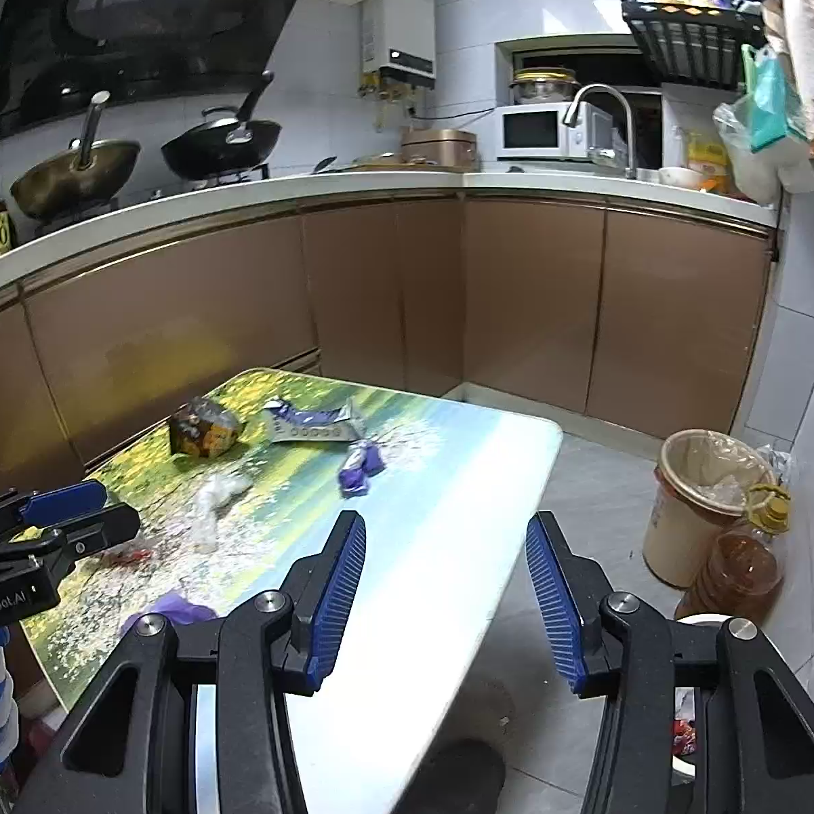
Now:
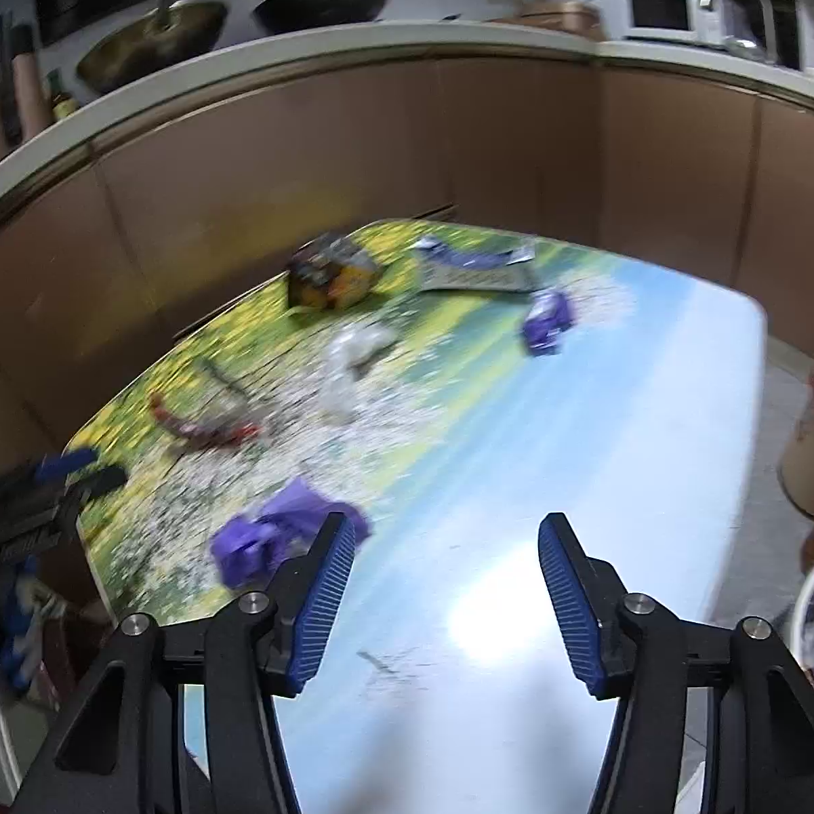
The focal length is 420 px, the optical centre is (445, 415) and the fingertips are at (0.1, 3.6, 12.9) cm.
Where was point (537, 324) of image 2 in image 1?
[348, 473]
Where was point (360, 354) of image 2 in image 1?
[221, 499]
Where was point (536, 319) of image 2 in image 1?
[348, 469]
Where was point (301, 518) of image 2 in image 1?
[180, 618]
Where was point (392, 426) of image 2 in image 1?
[241, 555]
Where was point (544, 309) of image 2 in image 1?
[356, 460]
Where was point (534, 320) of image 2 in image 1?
[346, 469]
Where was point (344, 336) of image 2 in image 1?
[210, 485]
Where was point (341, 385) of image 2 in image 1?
[207, 523]
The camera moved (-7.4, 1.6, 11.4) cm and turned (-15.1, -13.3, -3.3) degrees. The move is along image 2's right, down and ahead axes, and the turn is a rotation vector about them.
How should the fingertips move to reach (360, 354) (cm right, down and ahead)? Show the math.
In image 1: (221, 499)
Lens distortion: too large to triangulate
Depth by eye: about 33.0 cm
Right of the camera: about -6.8 cm
Down from the camera: about -5.0 cm
From the fingertips = (right, down, depth) - fingertips = (-6.8, -5.0, 33.0) - (0.1, 3.6, 12.9) = (-6.9, -8.6, 20.1) cm
Between the fingers? no
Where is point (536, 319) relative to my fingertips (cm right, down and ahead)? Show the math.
In image 1: (348, 469)
Lens distortion: too large to triangulate
Depth by eye: about 32.8 cm
Right of the camera: about 7.4 cm
Down from the camera: about -7.8 cm
From the fingertips = (right, down, depth) - fingertips = (7.4, -7.8, 32.8) - (0.1, 3.6, 12.9) = (7.3, -11.4, 19.9) cm
Between the fingers? no
